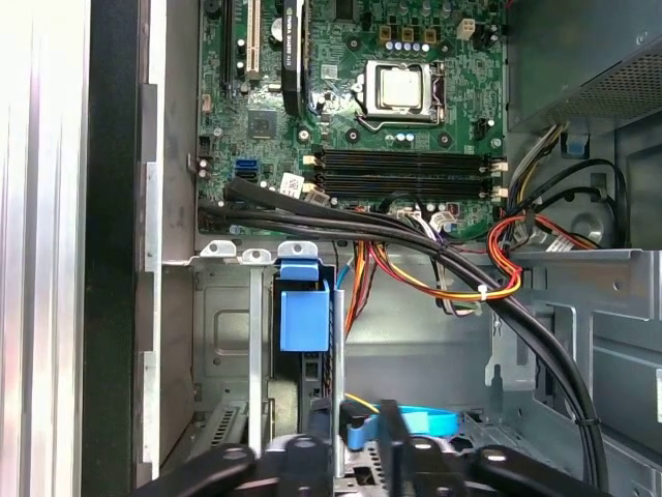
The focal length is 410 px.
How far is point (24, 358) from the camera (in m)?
0.317
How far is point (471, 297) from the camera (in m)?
0.242
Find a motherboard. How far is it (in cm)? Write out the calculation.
Pixel: (343, 104)
Edges: (199, 118), (503, 118)
Size in the image = 503 - 199 = 304 px
True size ≈ 24.5 cm
Depth = focal length · true size / size in the image = 410 · 24.5 / 304 = 33.0 cm
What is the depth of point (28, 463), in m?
0.318
